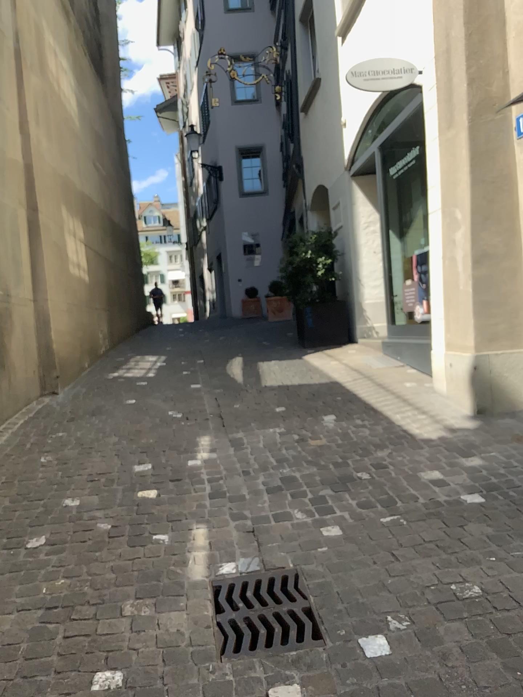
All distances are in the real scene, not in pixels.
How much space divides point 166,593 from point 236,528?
60 centimetres

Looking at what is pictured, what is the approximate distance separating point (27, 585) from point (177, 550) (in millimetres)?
641

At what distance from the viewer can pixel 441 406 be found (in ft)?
14.7

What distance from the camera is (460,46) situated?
168 inches

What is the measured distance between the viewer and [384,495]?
3082 millimetres

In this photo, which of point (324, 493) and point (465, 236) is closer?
point (324, 493)

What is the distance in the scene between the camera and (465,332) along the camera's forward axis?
170 inches

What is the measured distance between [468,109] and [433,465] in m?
2.65

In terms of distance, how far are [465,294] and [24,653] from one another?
354 cm

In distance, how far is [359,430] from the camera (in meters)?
4.13

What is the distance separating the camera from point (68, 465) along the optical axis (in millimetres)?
3773

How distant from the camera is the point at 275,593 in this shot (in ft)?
7.64

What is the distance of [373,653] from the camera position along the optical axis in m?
1.92

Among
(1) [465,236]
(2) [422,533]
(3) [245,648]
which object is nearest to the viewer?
(3) [245,648]

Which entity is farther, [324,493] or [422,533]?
[324,493]

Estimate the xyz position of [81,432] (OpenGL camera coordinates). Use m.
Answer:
(-1.38, -0.66, -4.45)

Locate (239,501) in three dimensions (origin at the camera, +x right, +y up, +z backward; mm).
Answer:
(-124, -839, -3162)

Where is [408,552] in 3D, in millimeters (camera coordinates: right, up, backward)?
(628, -887, -2504)

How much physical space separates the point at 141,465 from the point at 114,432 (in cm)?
78

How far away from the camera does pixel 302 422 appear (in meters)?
4.44

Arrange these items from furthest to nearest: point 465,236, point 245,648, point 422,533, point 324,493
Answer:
point 465,236, point 324,493, point 422,533, point 245,648

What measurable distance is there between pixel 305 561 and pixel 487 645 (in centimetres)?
83
